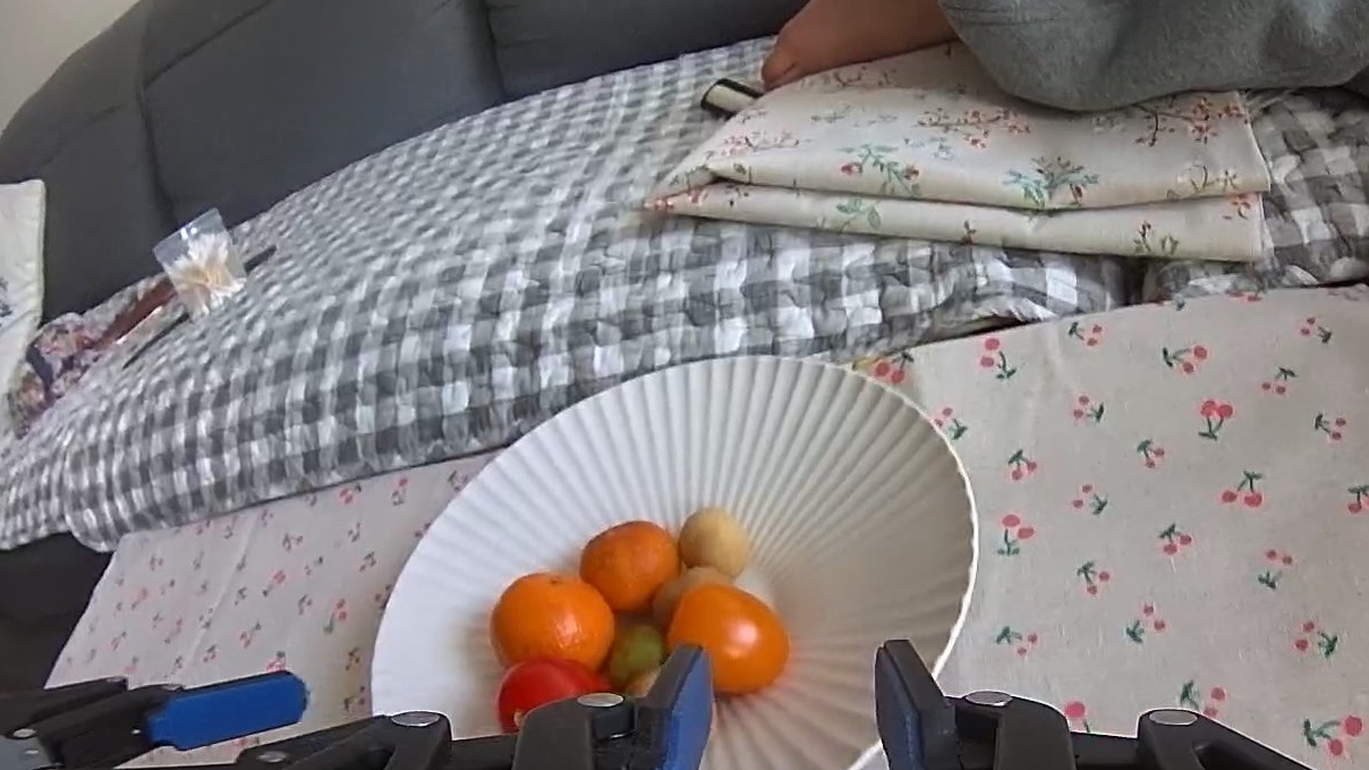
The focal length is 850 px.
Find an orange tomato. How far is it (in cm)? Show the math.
Position in the image: (745, 640)
Edge pixels: (682, 596), (777, 678)
Span in the image = √((777 - 682)² + (678 - 596)²) = 125 px
Physical span ≈ 3.9 cm
Depth = focal length × physical span / span in the image = 850 × 3.9 / 125 = 26.5 cm
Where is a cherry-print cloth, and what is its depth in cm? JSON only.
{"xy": [1248, 513], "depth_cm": 25.8}
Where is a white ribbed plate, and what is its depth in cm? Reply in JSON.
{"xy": [851, 497], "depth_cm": 29.7}
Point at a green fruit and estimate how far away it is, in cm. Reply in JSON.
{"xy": [625, 670], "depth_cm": 26.4}
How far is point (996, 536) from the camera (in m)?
0.296
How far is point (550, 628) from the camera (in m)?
0.266
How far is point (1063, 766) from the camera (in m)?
0.079
